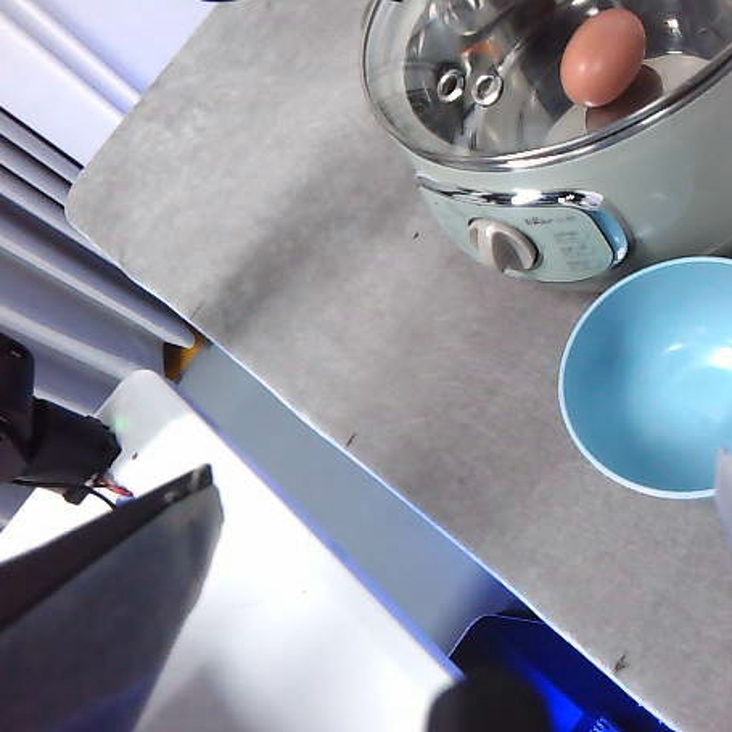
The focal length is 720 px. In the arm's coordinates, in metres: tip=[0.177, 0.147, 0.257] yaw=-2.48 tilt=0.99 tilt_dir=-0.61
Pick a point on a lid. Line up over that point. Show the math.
Lid: pixel (480, 39)
Where the gripper would land: (696, 672)
Error right in the image ~ -0.061 m
Error up in the image ~ 0.342 m
Image right, in the arm's axes = (cos(yaw), sin(yaw)) = (cos(-2.48), sin(-2.48)) = (-0.789, -0.614)
Image up, in the arm's axes = (-sin(yaw), cos(yaw)) = (0.614, -0.789)
Move = error right * image right + error up * image up = -0.061 * (-0.789, -0.614) + 0.342 * (0.614, -0.789) = (0.258, -0.232) m
Goal = tip + move = (0.177, 0.147) + (0.258, -0.232) = (0.435, -0.085) m
Length of the move = sqrt(0.258**2 + (-0.232)**2) = 0.347 m
Lined up already (within 0.02 m)? 0.347 >= 0.02, so no
